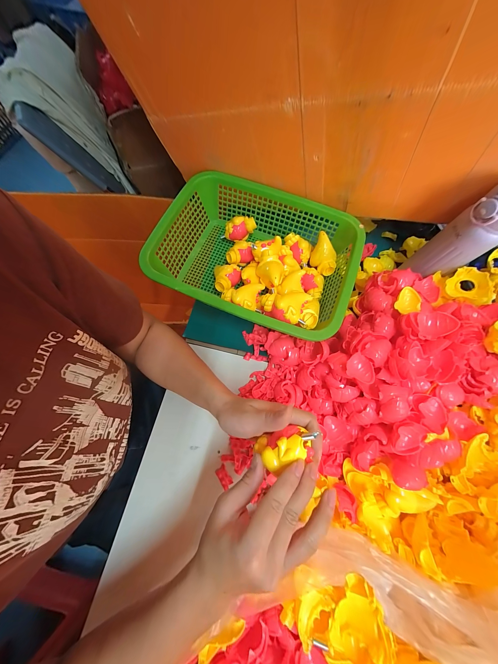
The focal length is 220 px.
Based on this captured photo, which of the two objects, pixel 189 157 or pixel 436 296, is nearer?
pixel 436 296

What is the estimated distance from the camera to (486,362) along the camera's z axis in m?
0.311

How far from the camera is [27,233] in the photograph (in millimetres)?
178

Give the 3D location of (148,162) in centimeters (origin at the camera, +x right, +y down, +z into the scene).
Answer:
(-27.5, -46.7, 59.6)

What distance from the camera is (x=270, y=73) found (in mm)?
236

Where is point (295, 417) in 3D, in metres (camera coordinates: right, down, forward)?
(0.051, 0.094, 0.240)

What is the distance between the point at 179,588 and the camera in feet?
0.647

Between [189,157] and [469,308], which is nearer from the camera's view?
[469,308]

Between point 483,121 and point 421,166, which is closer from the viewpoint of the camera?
point 483,121

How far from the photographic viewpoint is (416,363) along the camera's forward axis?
1.009 feet

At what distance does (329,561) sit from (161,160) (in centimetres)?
88.1

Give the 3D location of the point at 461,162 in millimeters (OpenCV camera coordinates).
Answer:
(282, -225, 287)

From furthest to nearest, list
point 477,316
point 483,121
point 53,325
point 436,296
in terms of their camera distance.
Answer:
point 436,296, point 477,316, point 483,121, point 53,325

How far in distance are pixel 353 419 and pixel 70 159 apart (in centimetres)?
84.8

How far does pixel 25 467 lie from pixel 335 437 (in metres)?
0.367

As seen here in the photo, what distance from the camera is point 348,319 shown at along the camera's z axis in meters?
0.398

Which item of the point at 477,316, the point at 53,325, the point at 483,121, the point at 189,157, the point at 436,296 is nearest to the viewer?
the point at 53,325

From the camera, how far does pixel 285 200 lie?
1.360ft

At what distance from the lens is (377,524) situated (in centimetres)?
29.4

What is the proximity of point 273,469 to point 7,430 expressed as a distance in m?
0.244

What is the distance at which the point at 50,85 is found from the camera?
53.4 centimetres

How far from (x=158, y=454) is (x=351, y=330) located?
1.222ft

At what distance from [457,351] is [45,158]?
1047mm
